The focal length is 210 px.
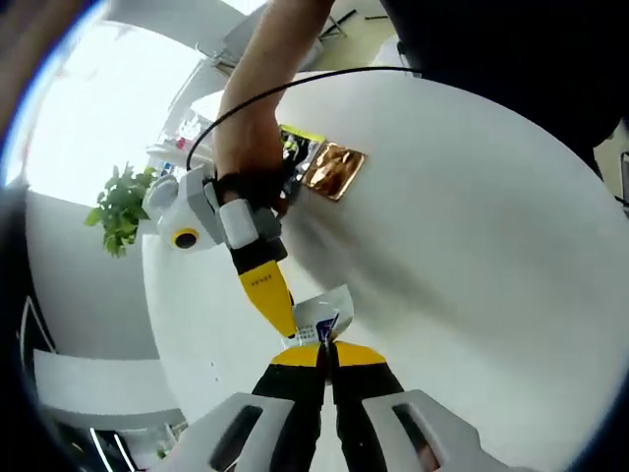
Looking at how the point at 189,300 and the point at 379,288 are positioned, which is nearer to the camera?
the point at 379,288

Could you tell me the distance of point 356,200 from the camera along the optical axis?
21.4 centimetres

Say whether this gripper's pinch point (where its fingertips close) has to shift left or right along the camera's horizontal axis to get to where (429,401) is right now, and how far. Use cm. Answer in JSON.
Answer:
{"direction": "right", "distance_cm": 3.7}

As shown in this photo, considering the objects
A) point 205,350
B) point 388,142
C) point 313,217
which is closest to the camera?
point 388,142

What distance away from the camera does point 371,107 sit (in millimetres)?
216

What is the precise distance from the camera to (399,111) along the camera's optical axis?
0.639ft

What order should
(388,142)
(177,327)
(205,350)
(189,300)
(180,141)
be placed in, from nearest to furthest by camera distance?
(388,142) → (180,141) → (205,350) → (189,300) → (177,327)

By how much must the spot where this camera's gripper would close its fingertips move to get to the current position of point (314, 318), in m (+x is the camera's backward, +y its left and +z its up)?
(-0.009, 0.004, 0.004)

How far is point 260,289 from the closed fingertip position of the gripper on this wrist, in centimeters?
4.8

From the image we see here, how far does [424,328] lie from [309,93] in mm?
374

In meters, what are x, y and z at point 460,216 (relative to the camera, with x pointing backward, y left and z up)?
(-0.154, -0.120, 0.027)

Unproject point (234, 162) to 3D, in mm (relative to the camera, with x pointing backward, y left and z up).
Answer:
(-168, 83, 78)

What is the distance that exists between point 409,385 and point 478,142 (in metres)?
0.25

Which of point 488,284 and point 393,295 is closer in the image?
point 488,284

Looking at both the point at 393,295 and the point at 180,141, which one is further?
the point at 180,141

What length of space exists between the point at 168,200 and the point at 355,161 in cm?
19.7

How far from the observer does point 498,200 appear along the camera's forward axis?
0.13 metres

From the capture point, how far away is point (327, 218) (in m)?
0.23

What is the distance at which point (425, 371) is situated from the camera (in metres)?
0.15

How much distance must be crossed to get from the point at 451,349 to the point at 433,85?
292 mm

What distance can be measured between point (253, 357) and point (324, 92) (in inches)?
16.77

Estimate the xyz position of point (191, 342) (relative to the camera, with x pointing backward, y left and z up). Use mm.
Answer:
(-410, 338, -240)

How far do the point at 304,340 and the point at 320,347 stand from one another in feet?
0.11

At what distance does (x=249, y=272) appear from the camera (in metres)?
0.14

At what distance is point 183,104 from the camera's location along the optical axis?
4.116 feet

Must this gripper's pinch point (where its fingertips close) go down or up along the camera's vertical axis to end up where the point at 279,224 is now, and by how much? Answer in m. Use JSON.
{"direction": "up", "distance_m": 0.069}

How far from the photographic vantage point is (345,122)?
234 mm
